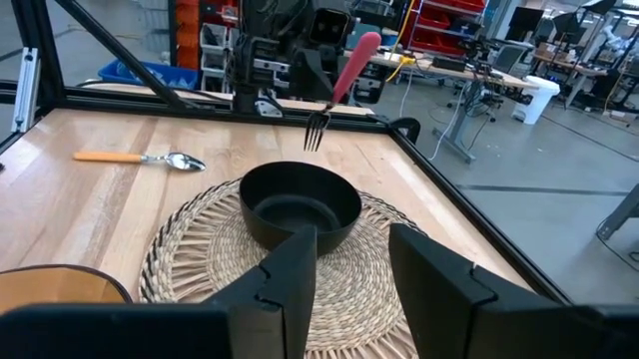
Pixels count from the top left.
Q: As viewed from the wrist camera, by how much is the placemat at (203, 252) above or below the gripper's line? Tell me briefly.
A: Should be 15.7 cm down.
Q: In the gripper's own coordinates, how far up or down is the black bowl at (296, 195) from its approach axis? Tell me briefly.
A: Move the gripper 14.0 cm down.
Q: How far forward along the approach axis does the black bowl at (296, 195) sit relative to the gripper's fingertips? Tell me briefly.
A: 36.1 cm forward.
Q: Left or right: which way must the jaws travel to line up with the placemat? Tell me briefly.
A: I'd say left.
